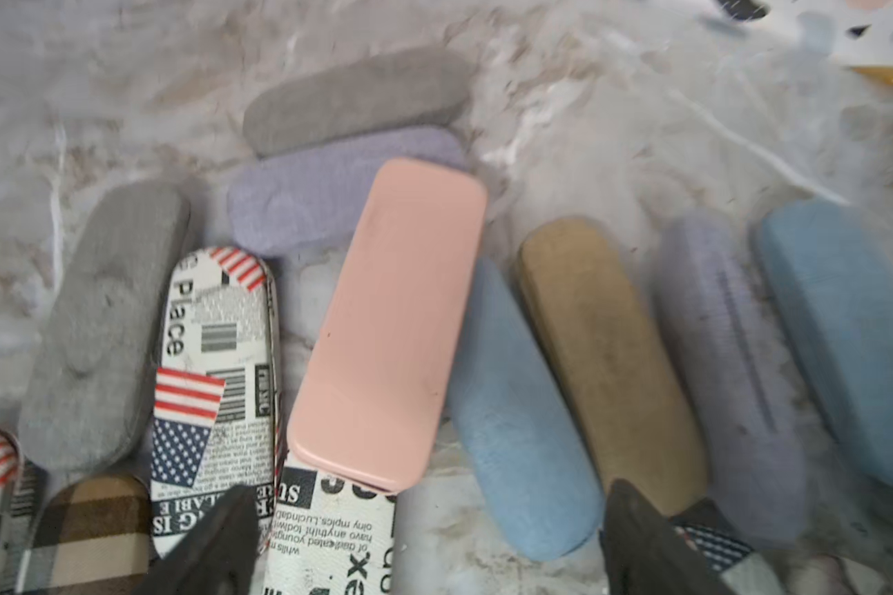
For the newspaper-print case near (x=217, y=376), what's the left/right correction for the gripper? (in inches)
4.7 inches left

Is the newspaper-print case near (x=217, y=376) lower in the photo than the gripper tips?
no

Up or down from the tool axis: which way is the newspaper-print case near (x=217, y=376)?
down

